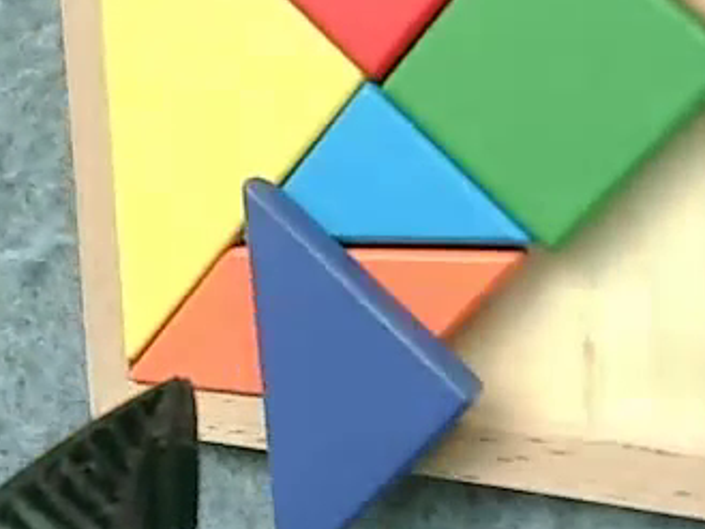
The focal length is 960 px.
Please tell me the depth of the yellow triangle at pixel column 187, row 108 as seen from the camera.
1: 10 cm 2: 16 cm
2
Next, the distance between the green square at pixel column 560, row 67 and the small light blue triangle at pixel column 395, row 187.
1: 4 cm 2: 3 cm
2
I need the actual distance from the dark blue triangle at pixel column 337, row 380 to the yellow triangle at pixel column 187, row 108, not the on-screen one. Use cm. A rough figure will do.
5 cm
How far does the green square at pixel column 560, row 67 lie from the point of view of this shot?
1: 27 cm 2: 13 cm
2
